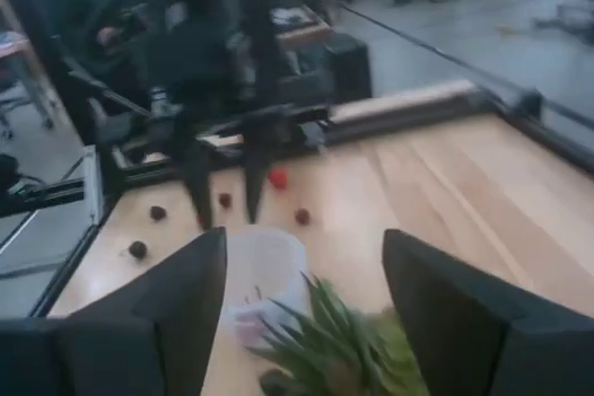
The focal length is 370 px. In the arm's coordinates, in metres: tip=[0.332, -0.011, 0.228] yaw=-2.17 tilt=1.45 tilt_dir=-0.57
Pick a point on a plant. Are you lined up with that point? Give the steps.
Plant: pixel (344, 355)
Spot straight below the gripper: below the picture
Offset right in the picture ~ 0.006 m
Offset up in the picture ~ 0.062 m
Picture right, in the arm's axes = (cos(yaw), sin(yaw)) = (cos(-2.17), sin(-2.17)) = (-0.564, -0.826)
Picture up, in the arm's axes = (-sin(yaw), cos(yaw)) = (0.826, -0.564)
Move = offset right * picture right + offset up * picture up = 0.006 * (-0.564, -0.826) + 0.062 * (0.826, -0.564) = (0.048, -0.040) m
Target = tip + move = (0.332, -0.011) + (0.048, -0.040) = (0.380, -0.051) m
Distance to move = sqrt(0.048**2 + (-0.040)**2) = 0.062 m
Lined up (within 0.02 m)? 0.062 >= 0.02, so no
